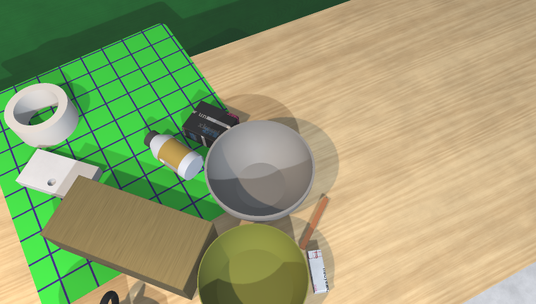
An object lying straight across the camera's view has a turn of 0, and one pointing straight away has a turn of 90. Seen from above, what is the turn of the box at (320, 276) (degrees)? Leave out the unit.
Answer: 82
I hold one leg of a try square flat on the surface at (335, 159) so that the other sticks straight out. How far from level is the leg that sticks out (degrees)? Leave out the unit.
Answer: 90
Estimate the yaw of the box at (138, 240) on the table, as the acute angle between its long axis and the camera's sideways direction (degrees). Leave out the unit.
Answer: 20
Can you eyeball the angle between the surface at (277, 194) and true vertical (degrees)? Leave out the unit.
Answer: 90
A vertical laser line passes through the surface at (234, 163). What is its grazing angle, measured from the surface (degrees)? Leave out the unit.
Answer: 48
